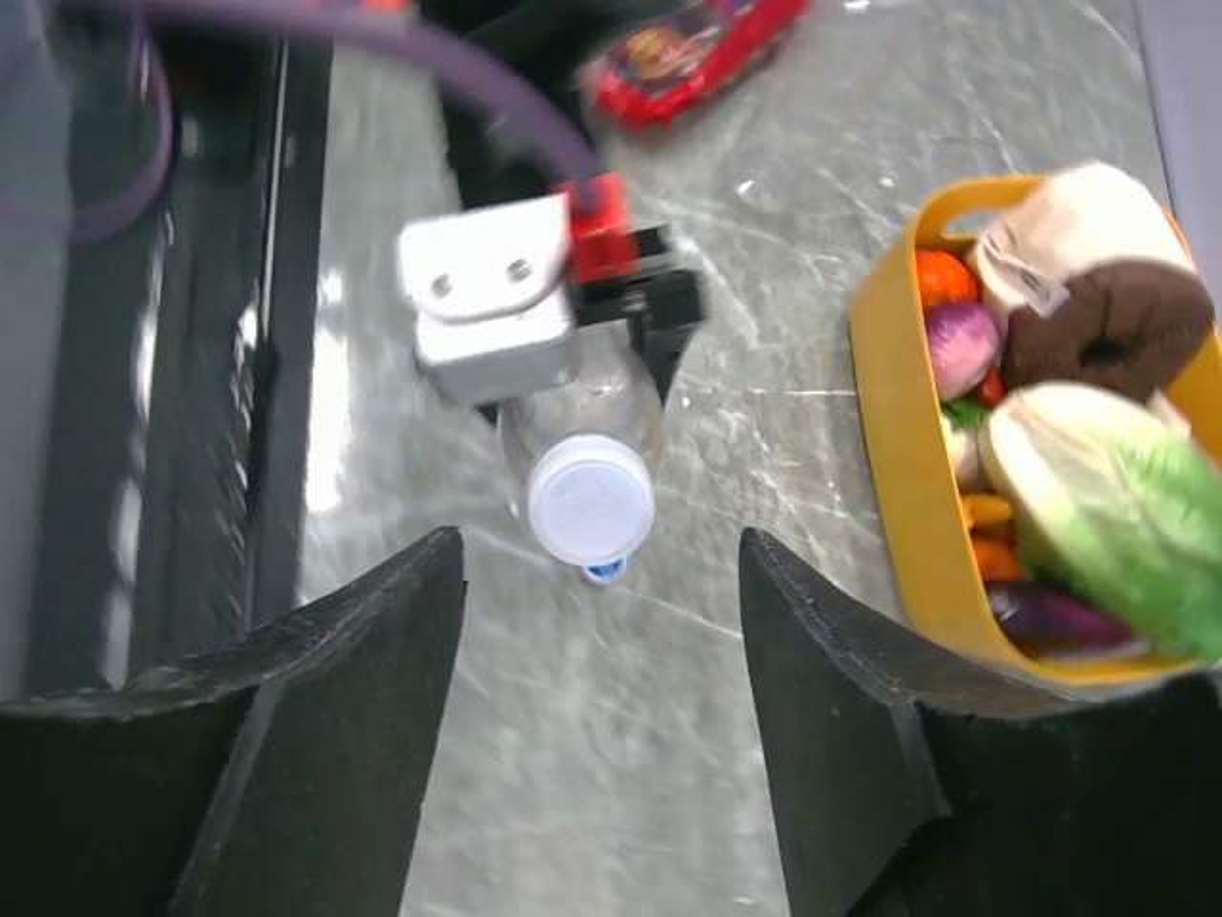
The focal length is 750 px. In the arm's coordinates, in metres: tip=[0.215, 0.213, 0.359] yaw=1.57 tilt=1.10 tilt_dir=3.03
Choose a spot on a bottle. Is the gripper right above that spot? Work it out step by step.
Bottle: at (579, 440)
Spot straight below the gripper: (572, 561)
Gap right in the image ≈ 0.001 m
Gap up in the image ≈ 0.030 m
Image right, in the arm's axes = (cos(yaw), sin(yaw)) = (cos(1.57), sin(1.57)) = (0.001, 1.000)
Image up, in the arm's axes = (-sin(yaw), cos(yaw)) = (-1.000, 0.001)
Move = gap right × image right + gap up × image up = 0.001 × (0.001, 1.000) + 0.030 × (-1.000, 0.001) = (-0.030, 0.001) m
Target = tip + move = (0.215, 0.213) + (-0.030, 0.001) = (0.185, 0.214) m
Length of the move = √((-0.030)² + 0.001²) = 0.030 m
Lined up (within 0.02 m)? 0.030 ≥ 0.02, so no
